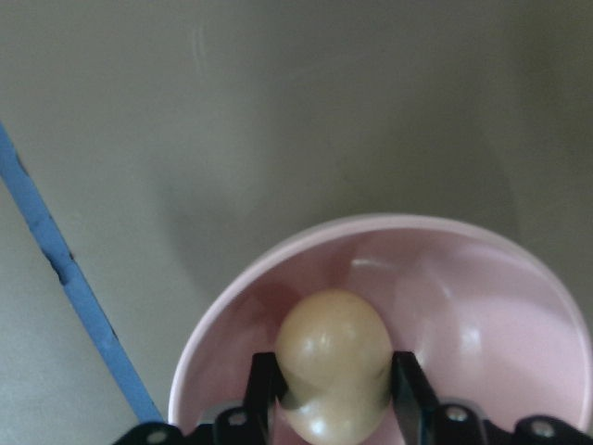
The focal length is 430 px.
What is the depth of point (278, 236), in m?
0.171
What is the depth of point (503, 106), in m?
0.164
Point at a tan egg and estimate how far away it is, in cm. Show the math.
Position in the image: (334, 349)
Opposite edges: (280, 367), (389, 367)
Size in pixels = 389 - 280 = 109 px
Physical size ≈ 3.6 cm
Depth = focal length · physical size / size in pixels = 430 · 3.6 / 109 = 14.2 cm
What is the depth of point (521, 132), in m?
0.167
